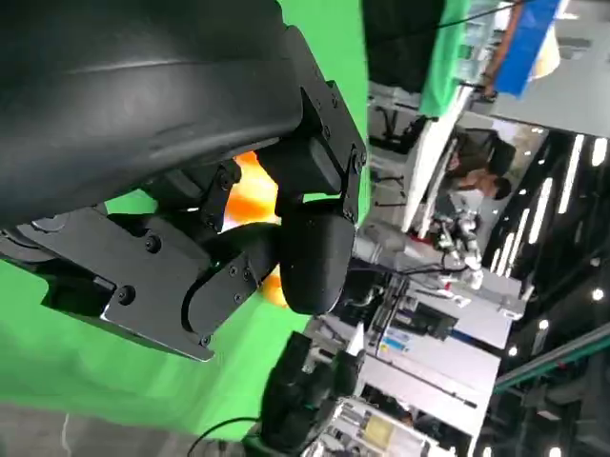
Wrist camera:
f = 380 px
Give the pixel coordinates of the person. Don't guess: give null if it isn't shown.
(474, 170)

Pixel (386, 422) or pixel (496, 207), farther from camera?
pixel (496, 207)

